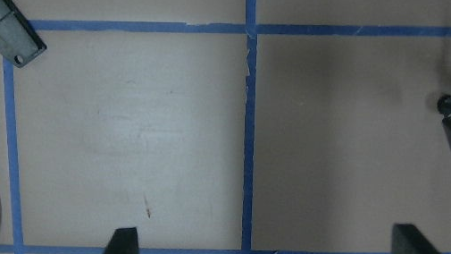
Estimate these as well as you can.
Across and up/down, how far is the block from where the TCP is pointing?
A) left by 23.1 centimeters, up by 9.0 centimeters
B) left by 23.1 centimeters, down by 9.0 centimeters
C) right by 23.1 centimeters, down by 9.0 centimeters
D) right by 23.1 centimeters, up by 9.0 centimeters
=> A)
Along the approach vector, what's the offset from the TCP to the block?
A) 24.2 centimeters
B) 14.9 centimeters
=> A)
